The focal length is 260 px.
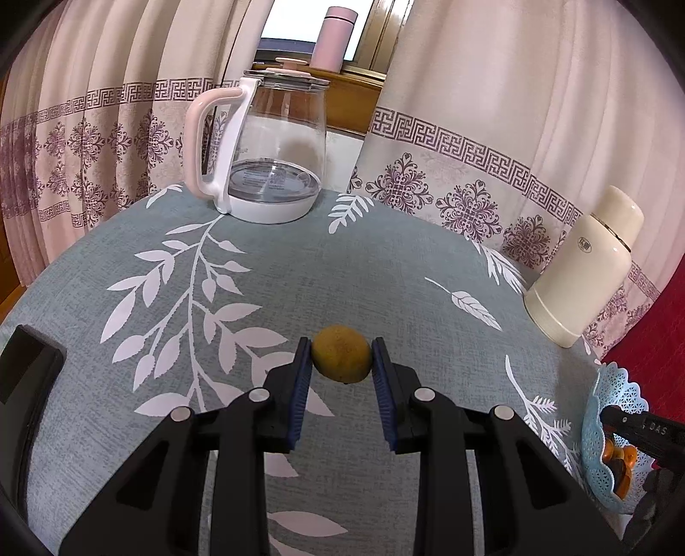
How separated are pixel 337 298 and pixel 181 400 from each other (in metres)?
0.157

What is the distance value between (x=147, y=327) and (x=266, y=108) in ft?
0.830

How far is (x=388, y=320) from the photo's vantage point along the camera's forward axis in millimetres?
236

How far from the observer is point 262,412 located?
0.072 m

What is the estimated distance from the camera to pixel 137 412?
110 mm

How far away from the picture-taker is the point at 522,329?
28.5 centimetres

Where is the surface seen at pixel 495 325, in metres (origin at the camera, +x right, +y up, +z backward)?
(0.186, -0.054, -0.272)

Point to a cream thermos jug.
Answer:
[587,265]

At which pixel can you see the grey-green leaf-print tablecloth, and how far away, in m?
(385, 274), 0.290 m

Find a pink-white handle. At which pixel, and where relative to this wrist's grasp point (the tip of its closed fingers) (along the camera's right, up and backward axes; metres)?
[193,141], offset (-0.150, 0.177, -0.081)

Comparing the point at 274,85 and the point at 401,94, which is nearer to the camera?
the point at 274,85

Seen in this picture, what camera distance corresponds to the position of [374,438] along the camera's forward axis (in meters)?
0.150

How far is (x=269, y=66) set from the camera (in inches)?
15.80

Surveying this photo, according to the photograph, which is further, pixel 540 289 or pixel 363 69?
pixel 363 69

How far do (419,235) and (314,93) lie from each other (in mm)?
256

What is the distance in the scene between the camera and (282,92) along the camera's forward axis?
235 mm

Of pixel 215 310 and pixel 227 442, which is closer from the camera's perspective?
pixel 227 442

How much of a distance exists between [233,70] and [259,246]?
16.15 inches

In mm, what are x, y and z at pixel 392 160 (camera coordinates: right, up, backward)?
(92, 212, -425)

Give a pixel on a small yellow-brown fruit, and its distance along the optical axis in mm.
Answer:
[341, 358], 110 mm

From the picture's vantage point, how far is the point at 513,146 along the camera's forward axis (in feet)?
1.207
